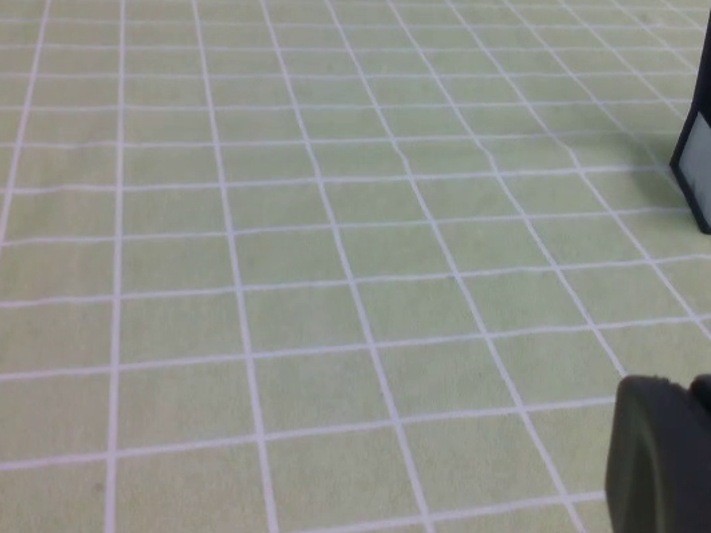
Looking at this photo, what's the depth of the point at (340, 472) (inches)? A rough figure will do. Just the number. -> 11
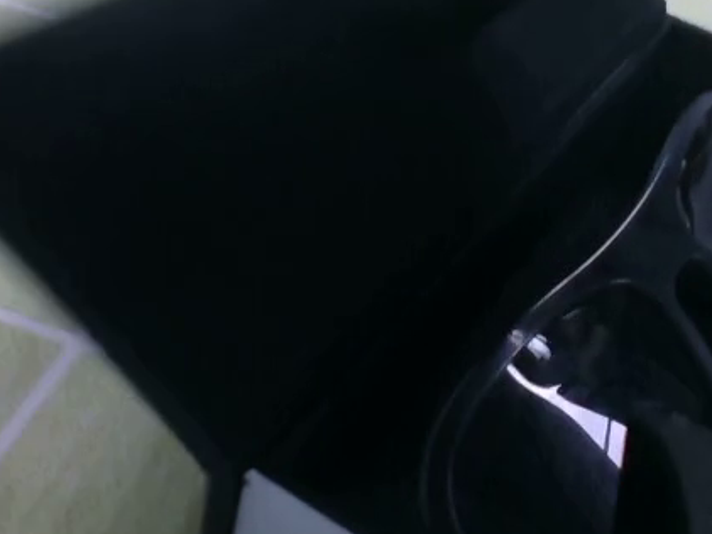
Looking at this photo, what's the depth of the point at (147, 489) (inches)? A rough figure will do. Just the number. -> 6
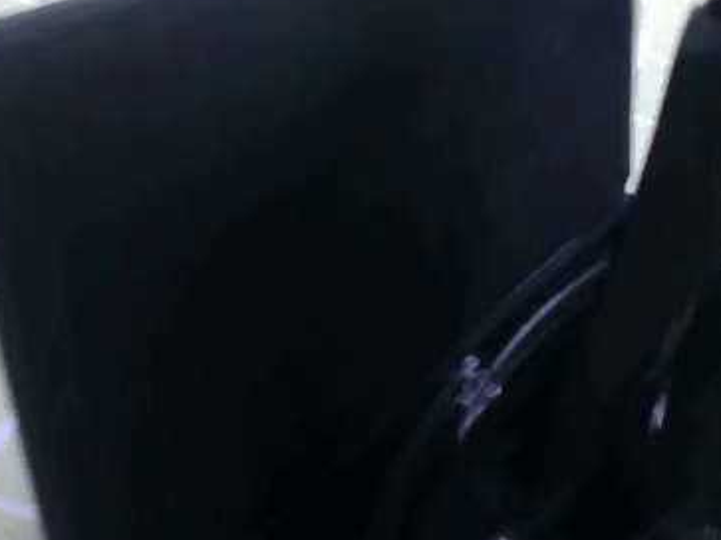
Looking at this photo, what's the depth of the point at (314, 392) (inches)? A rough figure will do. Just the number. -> 6
